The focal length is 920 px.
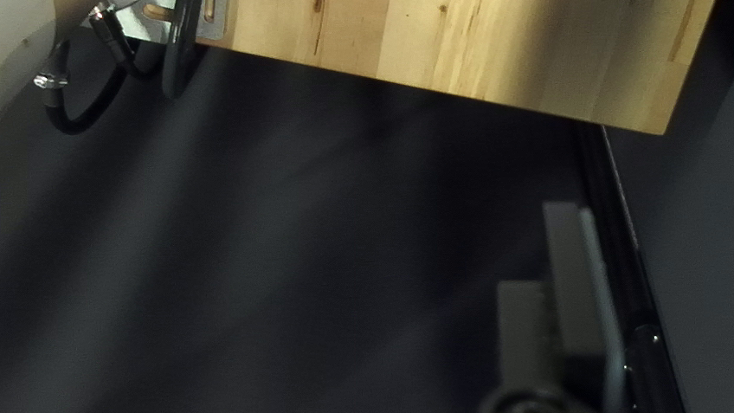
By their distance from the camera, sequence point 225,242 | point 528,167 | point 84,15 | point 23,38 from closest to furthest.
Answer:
point 23,38 < point 84,15 < point 225,242 < point 528,167

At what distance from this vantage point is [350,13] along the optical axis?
0.566 meters

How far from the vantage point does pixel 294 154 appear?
0.851m

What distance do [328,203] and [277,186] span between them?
0.157 feet

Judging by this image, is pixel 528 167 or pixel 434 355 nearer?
pixel 434 355

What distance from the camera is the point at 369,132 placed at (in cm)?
88.8

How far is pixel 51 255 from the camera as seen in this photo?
73.4cm

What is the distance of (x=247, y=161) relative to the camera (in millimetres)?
837

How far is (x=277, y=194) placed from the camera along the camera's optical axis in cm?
81.0

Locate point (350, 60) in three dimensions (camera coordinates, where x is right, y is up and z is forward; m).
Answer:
(-0.009, 0.090, 0.581)

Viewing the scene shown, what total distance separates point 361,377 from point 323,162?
240 millimetres

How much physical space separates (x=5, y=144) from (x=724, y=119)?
1.935 ft

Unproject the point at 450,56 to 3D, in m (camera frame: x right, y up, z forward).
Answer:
(0.053, 0.093, 0.573)

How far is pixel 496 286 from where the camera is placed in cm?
75.9

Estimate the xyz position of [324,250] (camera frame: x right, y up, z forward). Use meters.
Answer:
(-0.034, -0.037, 0.769)

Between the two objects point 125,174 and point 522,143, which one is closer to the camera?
point 125,174

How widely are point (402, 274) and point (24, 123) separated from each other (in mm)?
356

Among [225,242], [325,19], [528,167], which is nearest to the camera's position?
[325,19]

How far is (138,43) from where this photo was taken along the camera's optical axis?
584 mm

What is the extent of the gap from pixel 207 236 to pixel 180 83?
212 millimetres

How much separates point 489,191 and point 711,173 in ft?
0.705

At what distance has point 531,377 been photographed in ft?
0.361

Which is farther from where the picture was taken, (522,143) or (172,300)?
(522,143)
